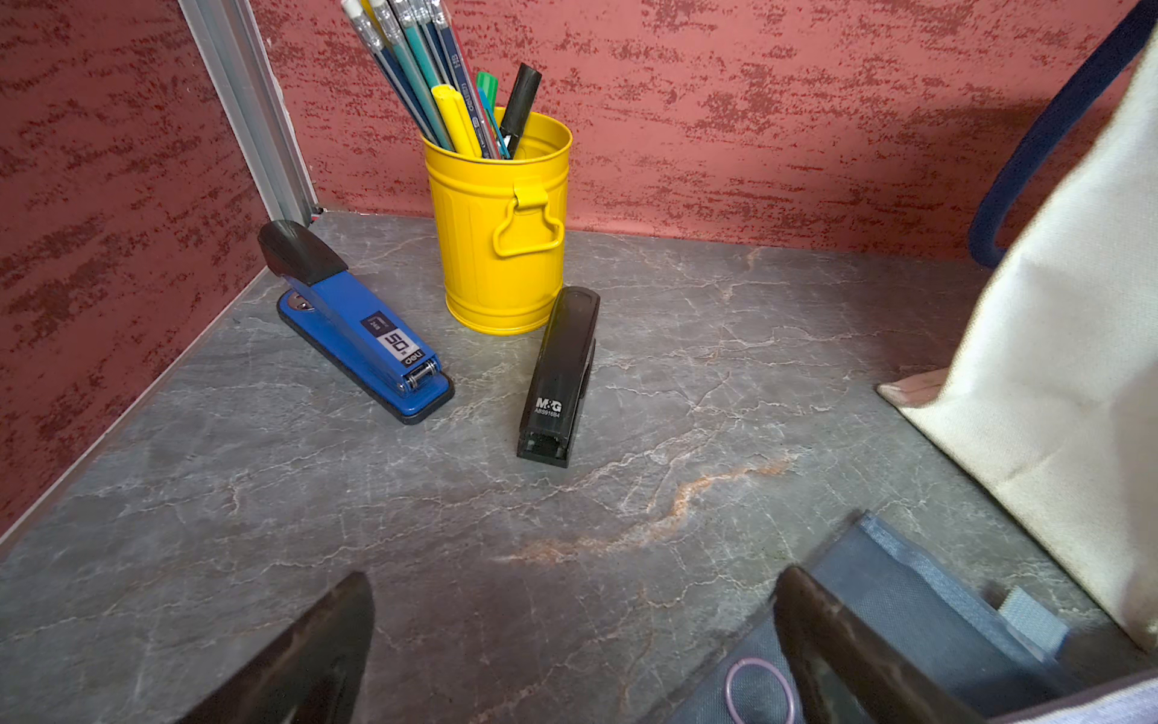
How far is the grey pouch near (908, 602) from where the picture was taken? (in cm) 19.2 centimeters.
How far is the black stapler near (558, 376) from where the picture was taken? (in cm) 21.9 centimeters.
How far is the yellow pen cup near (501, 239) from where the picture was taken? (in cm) 24.5 centimeters.
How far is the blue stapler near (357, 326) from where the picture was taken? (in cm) 22.6 centimeters.
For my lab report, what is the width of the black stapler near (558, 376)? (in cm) 3.0 centimeters.
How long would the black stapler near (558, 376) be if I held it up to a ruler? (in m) 0.103 meters.
